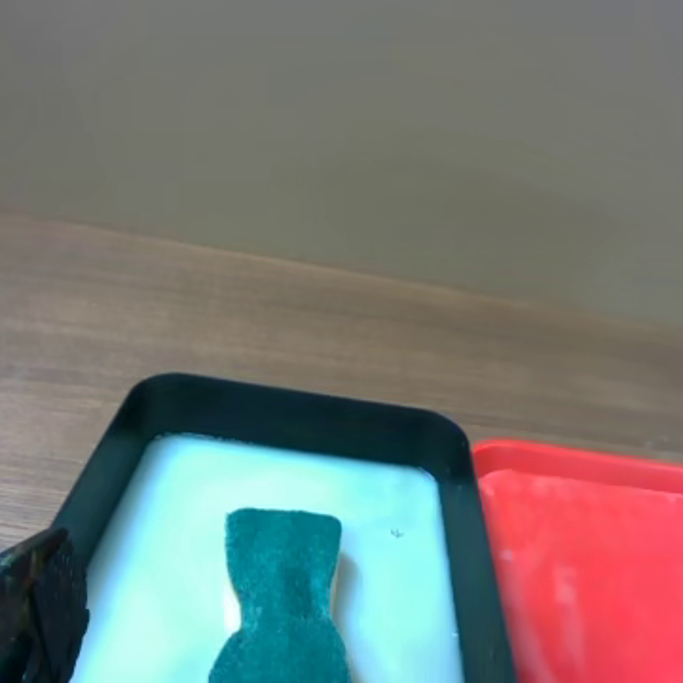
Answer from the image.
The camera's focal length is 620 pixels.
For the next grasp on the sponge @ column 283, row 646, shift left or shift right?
Left.
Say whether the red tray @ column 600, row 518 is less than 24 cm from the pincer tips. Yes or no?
No.
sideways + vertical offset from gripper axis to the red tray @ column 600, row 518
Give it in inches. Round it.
Right 5 in, then down 7 in.
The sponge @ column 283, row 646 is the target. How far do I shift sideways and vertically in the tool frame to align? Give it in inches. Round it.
Left 2 in, then down 5 in.
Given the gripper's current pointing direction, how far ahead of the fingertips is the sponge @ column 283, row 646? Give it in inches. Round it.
Approximately 3 in.
